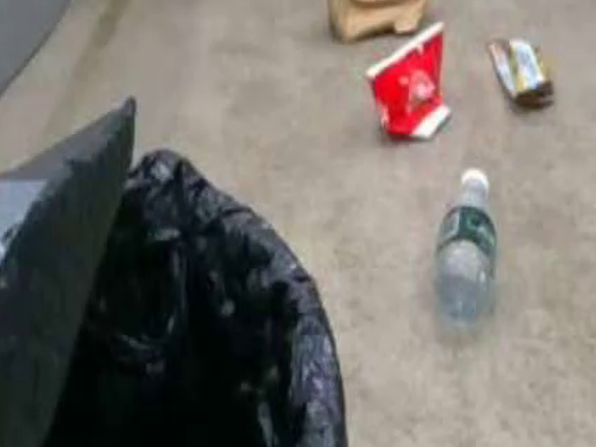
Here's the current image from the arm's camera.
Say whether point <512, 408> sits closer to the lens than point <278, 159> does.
Yes.
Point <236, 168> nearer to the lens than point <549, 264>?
No.
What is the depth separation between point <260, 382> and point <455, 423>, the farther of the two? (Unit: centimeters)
28.1 cm.
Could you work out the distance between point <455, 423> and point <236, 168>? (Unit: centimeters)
41.1 cm.
